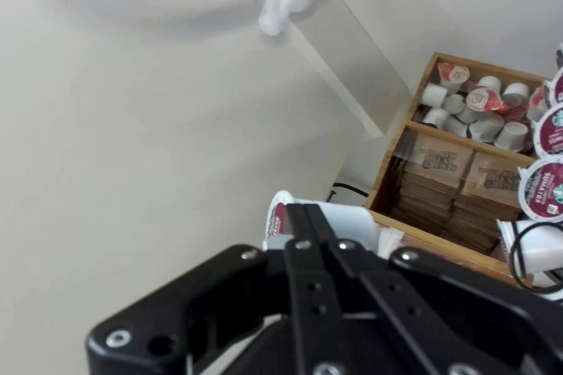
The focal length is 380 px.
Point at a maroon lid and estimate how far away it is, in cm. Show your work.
Location: (545, 188)
Opposite edges: (540, 158), (540, 221)
Size in the image = 221 − 158 = 63 px
True size ≈ 5.1 cm
Distance from the camera = focal length × true size / size in the image = 380 × 5.1 / 63 = 30.8 cm
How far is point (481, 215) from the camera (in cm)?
46.9
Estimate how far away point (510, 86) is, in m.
0.500
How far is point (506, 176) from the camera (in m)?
0.433
